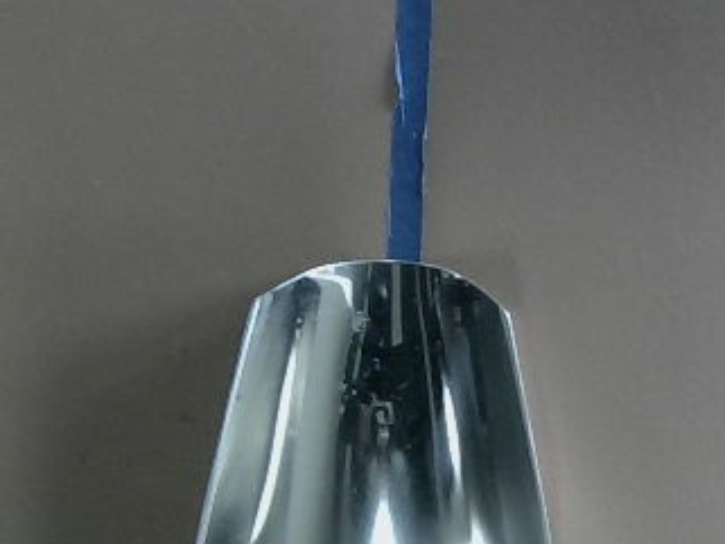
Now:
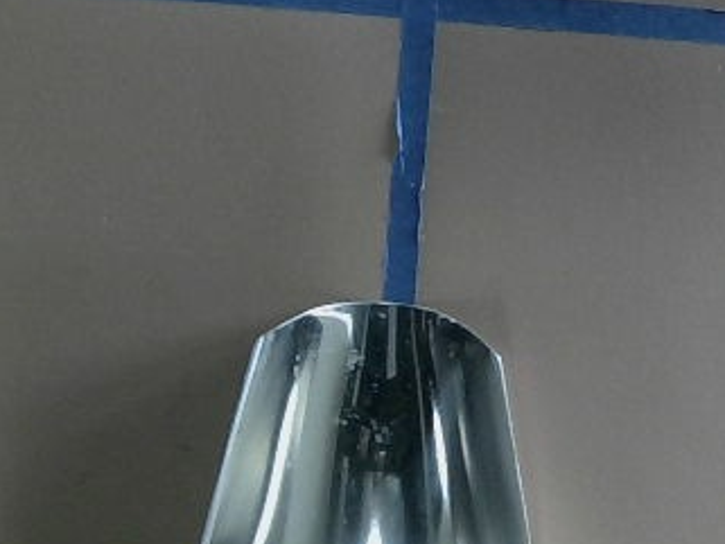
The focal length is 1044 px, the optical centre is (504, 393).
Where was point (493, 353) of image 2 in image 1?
[502, 310]
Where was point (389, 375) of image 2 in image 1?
[394, 342]
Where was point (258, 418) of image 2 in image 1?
[257, 385]
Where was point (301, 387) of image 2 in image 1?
[301, 351]
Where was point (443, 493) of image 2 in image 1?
[454, 459]
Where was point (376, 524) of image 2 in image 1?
[384, 494]
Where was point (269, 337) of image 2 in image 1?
[267, 299]
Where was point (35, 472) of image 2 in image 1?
[36, 447]
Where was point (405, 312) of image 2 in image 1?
[409, 271]
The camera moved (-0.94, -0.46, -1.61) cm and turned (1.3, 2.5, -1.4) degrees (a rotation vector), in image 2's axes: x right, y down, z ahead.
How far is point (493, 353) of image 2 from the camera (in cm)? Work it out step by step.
Match in image 1: (502, 310)
Lens distortion: small
With the camera's turn undone = (502, 310) rotated by (-1.3, -2.5, 1.4) degrees = (458, 333)
Parallax in x = 458 − 493 = -35 px
Pixels from centre = 458 − 504 = -46 px
Depth = (focal length × move right − pixels from centre × move ahead) / parallax = (1044 × (-0.94) − (-46) × (-1.61)) / (-35) = (-981.36 − 74.06) / (-35) = -1055.42 / (-35) = 30.2 cm
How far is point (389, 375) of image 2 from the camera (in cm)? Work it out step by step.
Match in image 1: (394, 342)
Lens distortion: small
With the camera's turn undone = (394, 342) rotated by (-1.3, -2.5, 1.4) degrees = (349, 362)
Parallax in x = 349 − 389 = -40 px
Pixels from centre = 349 − 504 = -155 px
Depth = (focal length × move right − pixels from centre × move ahead) / parallax = (1044 × (-0.94) − (-155) × (-1.61)) / (-40) = (-981.36 − 249.55) / (-40) = -1230.91 / (-40) = 30.8 cm
